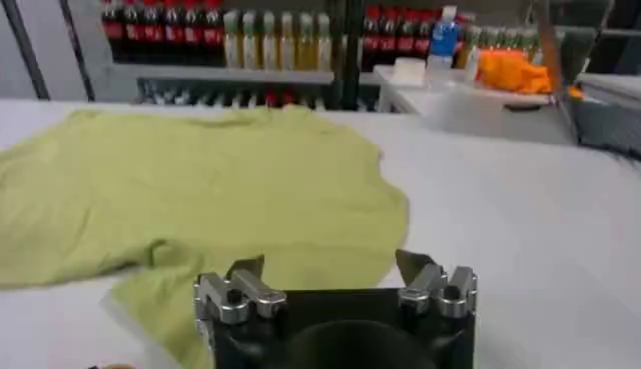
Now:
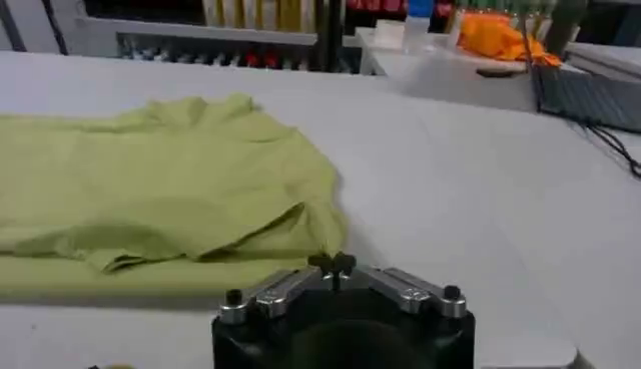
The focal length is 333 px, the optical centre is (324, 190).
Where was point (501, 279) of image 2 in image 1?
[610, 332]
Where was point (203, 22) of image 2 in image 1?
[224, 65]
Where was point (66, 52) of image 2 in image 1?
[93, 97]
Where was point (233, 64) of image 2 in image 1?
[252, 105]
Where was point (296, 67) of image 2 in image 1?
[314, 106]
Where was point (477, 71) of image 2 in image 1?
[505, 106]
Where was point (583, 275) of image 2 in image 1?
out of view
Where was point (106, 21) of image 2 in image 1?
[131, 67]
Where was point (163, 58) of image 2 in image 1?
[184, 101]
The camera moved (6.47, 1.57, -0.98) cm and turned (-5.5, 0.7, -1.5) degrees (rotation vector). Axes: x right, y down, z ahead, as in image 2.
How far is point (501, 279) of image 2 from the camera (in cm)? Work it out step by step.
Same point in image 1: (610, 332)
Lens distortion: small
With the camera's turn undone = (610, 332) rotated by (5.5, -0.7, 1.5) degrees = (590, 301)
Shift in x = 590 - 501 = 89 px
Pixels from centre = 590 - 324 = 266 px
Depth = (focal length * move right - pixels from centre * move ahead) / shift = (333 * 6.47 - 266 * (-0.98)) / 89 = (2154.51 - (-260.68)) / 89 = 2415.19 / 89 = 27.1 cm
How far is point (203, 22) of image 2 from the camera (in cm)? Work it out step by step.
Same point in image 1: (224, 65)
Lens distortion: small
With the camera's turn undone = (224, 65) rotated by (5.5, -0.7, 1.5) degrees = (219, 24)
Shift in x = 219 - 203 = 16 px
Pixels from centre = 219 - 324 = -105 px
Depth = (focal length * move right - pixels from centre * move ahead) / shift = (333 * 6.47 - (-105) * (-0.98)) / 16 = (2154.51 - 102.9) / 16 = 2051.61 / 16 = 128.2 cm
